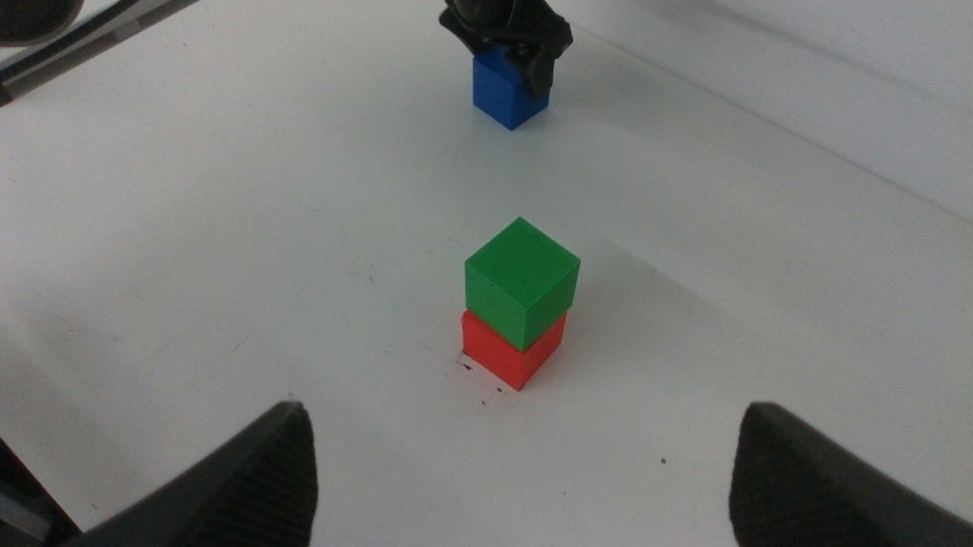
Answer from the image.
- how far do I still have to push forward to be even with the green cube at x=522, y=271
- 10.7 inches
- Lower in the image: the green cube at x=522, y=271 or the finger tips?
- the finger tips
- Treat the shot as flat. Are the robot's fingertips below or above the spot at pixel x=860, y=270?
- below
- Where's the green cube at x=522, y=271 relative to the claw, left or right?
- right
